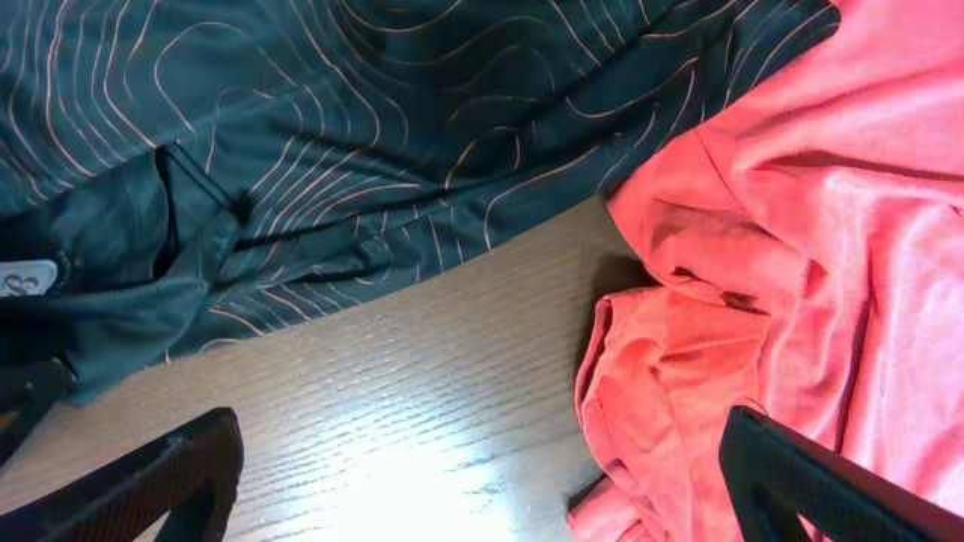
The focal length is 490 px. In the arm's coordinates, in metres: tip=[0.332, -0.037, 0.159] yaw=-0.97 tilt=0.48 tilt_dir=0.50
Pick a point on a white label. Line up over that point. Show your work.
White label: at (27, 277)
Where the gripper would land: (462, 346)
Gap right in the picture ~ -0.227 m
Gap up in the picture ~ 0.035 m
Picture right, in the arm's axes = (cos(yaw), sin(yaw)) = (cos(-0.97), sin(-0.97)) = (0.565, -0.825)
Picture up, in the arm's axes = (-sin(yaw), cos(yaw)) = (0.825, 0.565)
Move = gap right * picture right + gap up * picture up = -0.227 * (0.565, -0.825) + 0.035 * (0.825, 0.565) = (-0.099, 0.207) m
Goal = tip + move = (0.332, -0.037) + (-0.099, 0.207) = (0.233, 0.170) m
Length of the move = sqrt((-0.099)**2 + 0.207**2) = 0.229 m
Already lined up (within 0.02 m)? 0.229 >= 0.02, so no
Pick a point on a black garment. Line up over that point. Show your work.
Black garment: at (273, 155)
Where the gripper would land: (462, 346)
Gap right in the picture ~ -0.102 m
Gap up in the picture ~ 0.101 m
Picture right, in the arm's axes = (cos(yaw), sin(yaw)) = (cos(-0.97), sin(-0.97)) = (0.565, -0.825)
Picture up, in the arm's axes = (-sin(yaw), cos(yaw)) = (0.825, 0.565)
Move = gap right * picture right + gap up * picture up = -0.102 * (0.565, -0.825) + 0.101 * (0.825, 0.565) = (0.026, 0.141) m
Goal = tip + move = (0.332, -0.037) + (0.026, 0.141) = (0.358, 0.104) m
Length of the move = sqrt(0.026**2 + 0.141**2) = 0.143 m
Already lined up (within 0.02 m)? 0.143 >= 0.02, so no
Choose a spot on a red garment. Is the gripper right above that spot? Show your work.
Red garment: at (788, 217)
Where the gripper would land: (462, 346)
Gap right in the picture ~ 0.170 m
Gap up in the picture ~ 0.069 m
Picture right, in the arm's axes = (cos(yaw), sin(yaw)) = (cos(-0.97), sin(-0.97)) = (0.565, -0.825)
Picture up, in the arm's axes = (-sin(yaw), cos(yaw)) = (0.825, 0.565)
Move = gap right * picture right + gap up * picture up = 0.170 * (0.565, -0.825) + 0.069 * (0.825, 0.565) = (0.153, -0.101) m
Goal = tip + move = (0.332, -0.037) + (0.153, -0.101) = (0.485, -0.138) m
Length of the move = sqrt(0.153**2 + (-0.101)**2) = 0.183 m
Lined up (within 0.02 m)? 0.183 >= 0.02, so no
